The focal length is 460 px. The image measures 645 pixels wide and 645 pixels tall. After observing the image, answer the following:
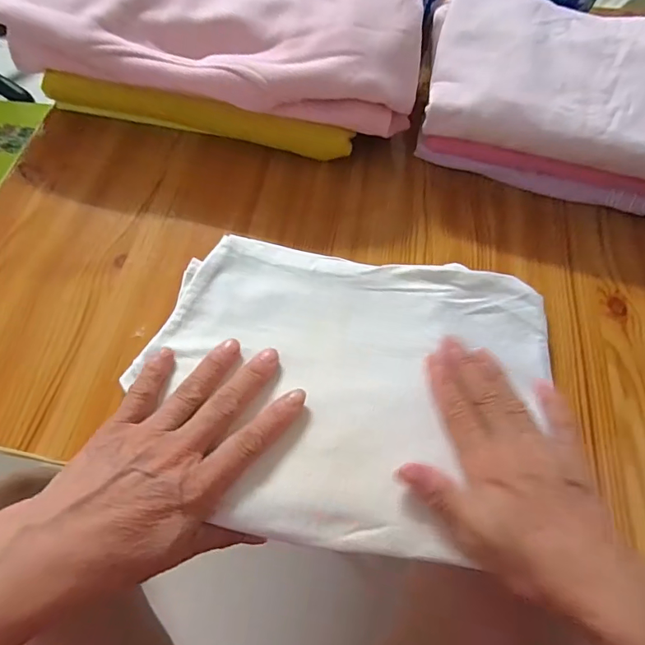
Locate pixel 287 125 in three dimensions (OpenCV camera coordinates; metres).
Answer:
(-0.029, -0.165, 0.384)

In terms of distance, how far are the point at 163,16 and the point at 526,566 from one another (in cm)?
44.5

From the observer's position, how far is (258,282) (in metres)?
0.33

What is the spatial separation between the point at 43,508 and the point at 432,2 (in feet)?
1.68

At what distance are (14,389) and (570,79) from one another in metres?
0.46

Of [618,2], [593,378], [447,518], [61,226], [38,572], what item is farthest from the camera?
[618,2]

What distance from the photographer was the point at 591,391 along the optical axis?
31.7 cm

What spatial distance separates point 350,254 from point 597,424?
0.21 metres

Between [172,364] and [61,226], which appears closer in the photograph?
[172,364]

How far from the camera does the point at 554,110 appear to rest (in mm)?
344

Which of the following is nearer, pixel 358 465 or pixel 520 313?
pixel 358 465

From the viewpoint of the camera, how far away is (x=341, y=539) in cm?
26.0

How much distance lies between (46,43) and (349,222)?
269 millimetres

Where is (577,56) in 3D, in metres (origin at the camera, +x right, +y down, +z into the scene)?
(0.208, -0.216, 0.372)

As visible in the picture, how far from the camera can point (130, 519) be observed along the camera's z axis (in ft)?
0.74

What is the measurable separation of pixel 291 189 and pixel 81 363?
0.21 metres

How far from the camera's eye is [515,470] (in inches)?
10.07

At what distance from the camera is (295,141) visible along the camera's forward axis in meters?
0.39

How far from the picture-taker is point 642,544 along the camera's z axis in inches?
10.63

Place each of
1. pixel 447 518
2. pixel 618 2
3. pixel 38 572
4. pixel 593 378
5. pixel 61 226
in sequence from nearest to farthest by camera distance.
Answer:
pixel 38 572
pixel 447 518
pixel 593 378
pixel 61 226
pixel 618 2

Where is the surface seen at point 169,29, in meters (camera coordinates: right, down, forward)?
(-0.117, -0.225, 0.352)

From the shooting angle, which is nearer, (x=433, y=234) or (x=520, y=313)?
(x=520, y=313)

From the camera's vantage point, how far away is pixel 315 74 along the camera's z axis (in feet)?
1.10
